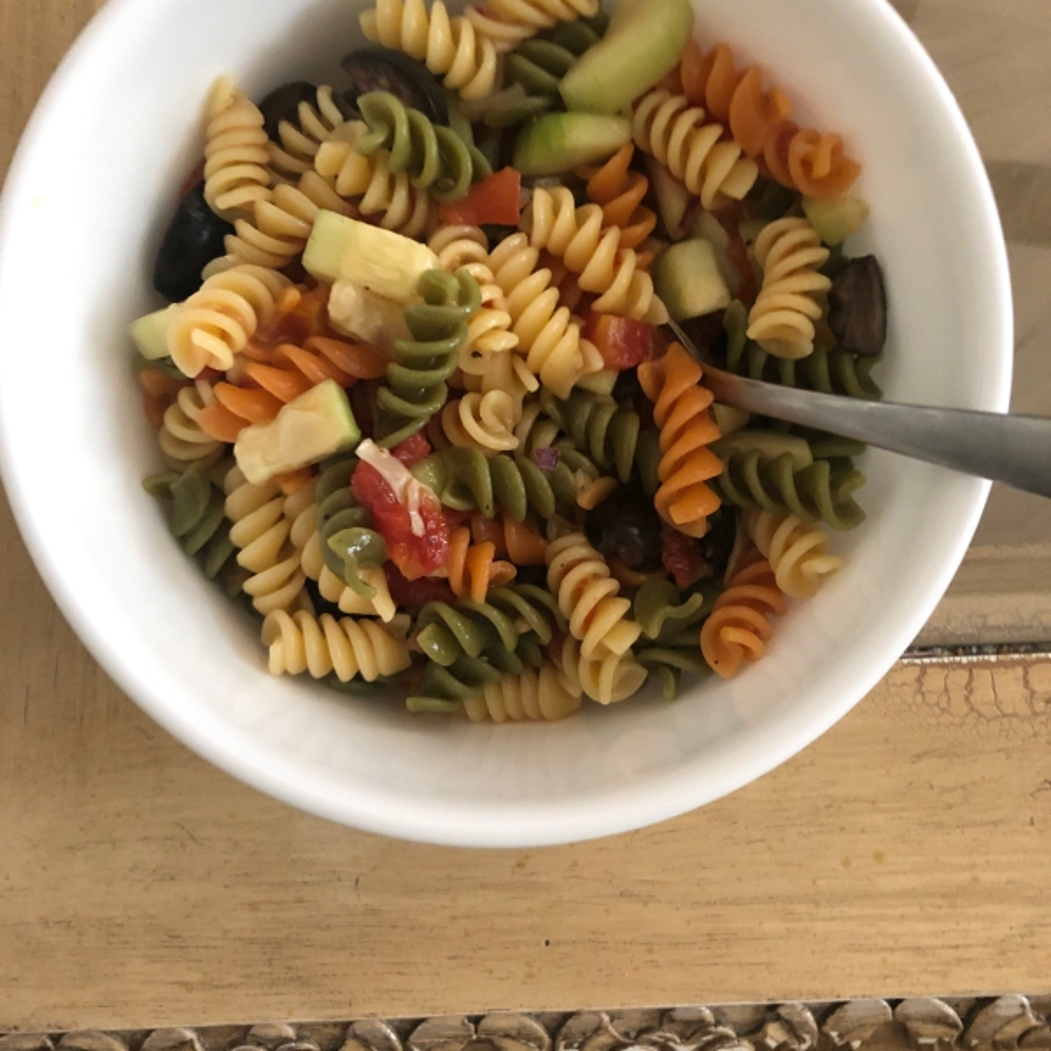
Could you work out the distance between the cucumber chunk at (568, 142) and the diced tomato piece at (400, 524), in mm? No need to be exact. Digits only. 79
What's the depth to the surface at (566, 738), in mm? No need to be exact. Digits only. 293
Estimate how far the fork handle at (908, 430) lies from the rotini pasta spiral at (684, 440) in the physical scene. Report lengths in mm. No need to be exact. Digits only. 42
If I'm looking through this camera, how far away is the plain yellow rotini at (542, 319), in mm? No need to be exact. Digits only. 296
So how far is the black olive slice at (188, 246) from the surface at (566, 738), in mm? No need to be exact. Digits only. 117
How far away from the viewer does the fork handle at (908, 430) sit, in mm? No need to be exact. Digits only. 266
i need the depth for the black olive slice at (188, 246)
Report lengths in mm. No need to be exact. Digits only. 295
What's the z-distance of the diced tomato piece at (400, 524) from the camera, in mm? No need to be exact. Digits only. 287
